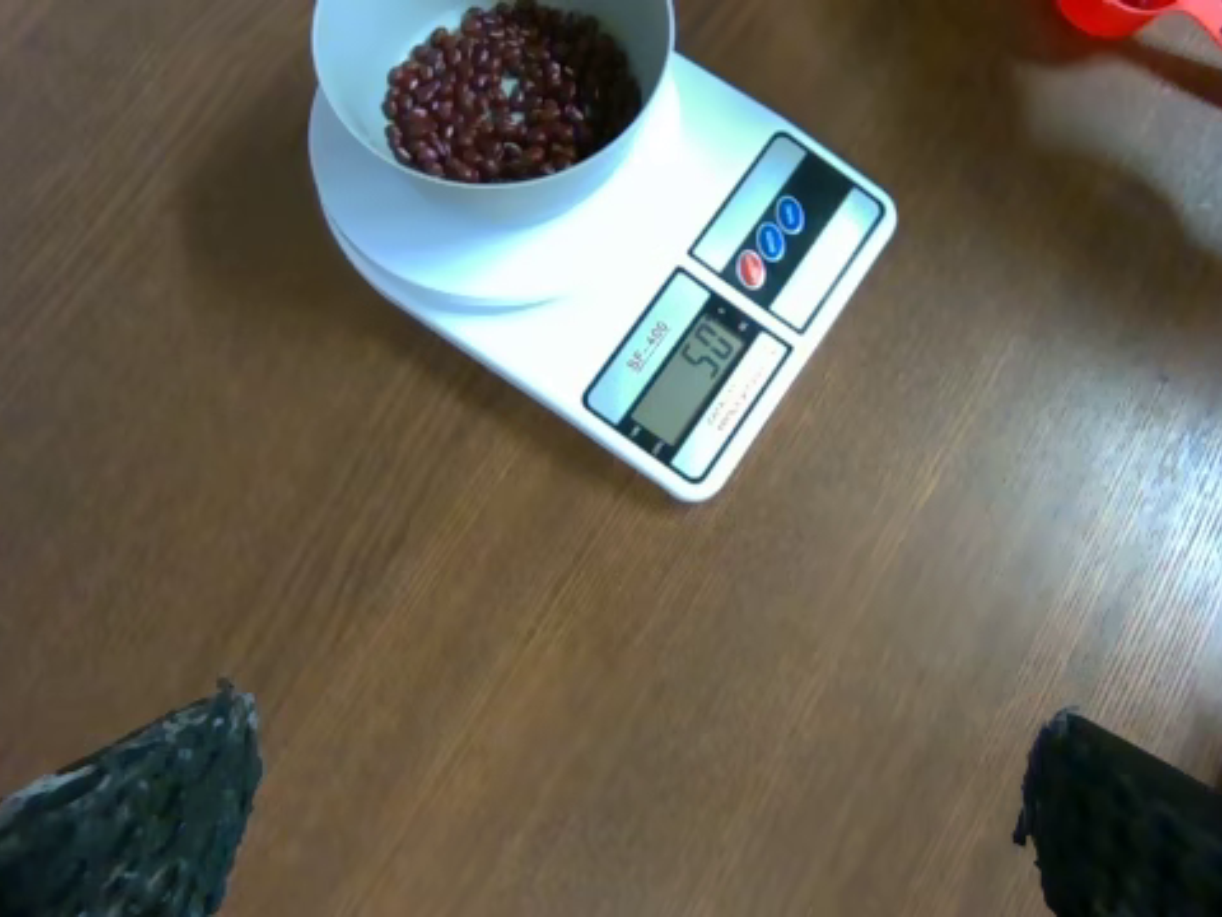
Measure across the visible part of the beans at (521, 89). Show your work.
Actual span ≈ 9.4 cm
Edge pixels: (384, 119), (631, 66)
Span in pixels = √((631 - 384)² + (119 - 66)²) = 253 px
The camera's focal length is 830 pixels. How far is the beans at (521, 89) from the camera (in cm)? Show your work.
Depth = focal length × actual span / span in pixels = 830 × 9.4 / 253 = 30.8 cm
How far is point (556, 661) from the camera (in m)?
0.313
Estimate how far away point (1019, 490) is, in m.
0.331
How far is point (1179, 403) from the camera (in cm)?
34.0
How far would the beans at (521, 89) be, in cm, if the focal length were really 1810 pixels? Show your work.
Depth = focal length × actual span / span in pixels = 1810 × 9.4 / 253 = 67.2 cm
